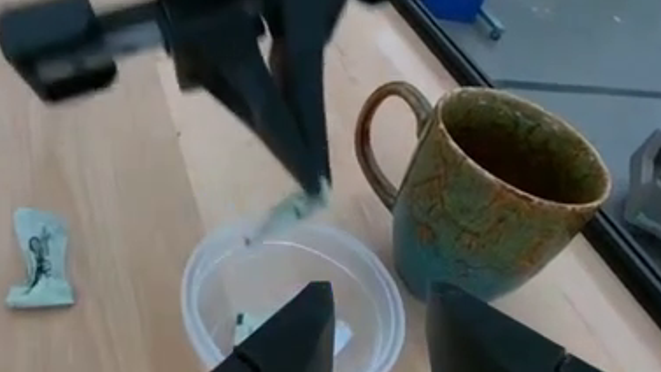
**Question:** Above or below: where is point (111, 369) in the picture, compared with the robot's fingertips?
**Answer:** below

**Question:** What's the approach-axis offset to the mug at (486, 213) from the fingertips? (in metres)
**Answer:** 0.160 meters

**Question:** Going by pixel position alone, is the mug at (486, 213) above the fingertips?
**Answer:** yes

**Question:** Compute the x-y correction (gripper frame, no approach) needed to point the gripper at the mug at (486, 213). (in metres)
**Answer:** 0.067 meters to the right, 0.043 meters down

